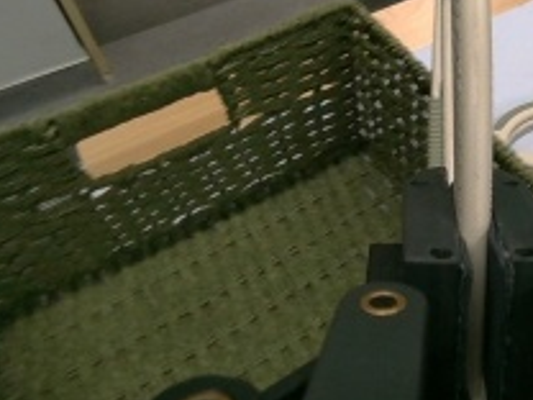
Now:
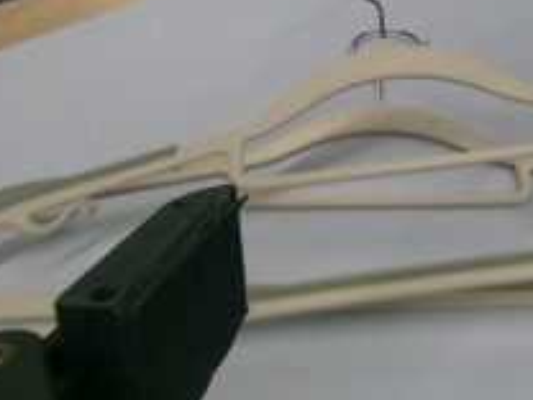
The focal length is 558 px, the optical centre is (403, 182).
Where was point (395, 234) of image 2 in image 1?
out of view
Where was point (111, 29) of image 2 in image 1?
out of view
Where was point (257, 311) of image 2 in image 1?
out of view
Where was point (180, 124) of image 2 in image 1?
out of view
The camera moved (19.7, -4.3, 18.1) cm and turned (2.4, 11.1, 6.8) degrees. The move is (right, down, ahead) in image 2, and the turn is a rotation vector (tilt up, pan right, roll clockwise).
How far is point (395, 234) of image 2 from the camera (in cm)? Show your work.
Same point in image 1: out of view, so can't triangulate
Depth by eye ~ 26.4 cm
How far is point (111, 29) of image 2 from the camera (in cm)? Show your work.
Same point in image 1: out of view, so can't triangulate
Depth by eye ~ 36.0 cm
